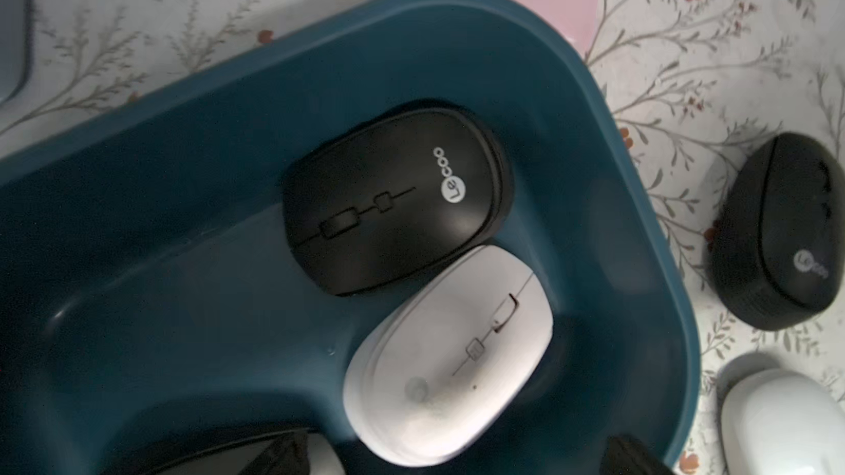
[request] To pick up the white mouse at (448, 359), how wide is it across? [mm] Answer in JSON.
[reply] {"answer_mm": 53}
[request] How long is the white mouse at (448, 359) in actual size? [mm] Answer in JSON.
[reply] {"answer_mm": 92}
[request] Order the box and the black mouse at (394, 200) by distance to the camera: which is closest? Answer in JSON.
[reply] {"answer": "box"}
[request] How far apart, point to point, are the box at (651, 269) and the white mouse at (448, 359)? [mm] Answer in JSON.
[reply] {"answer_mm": 75}
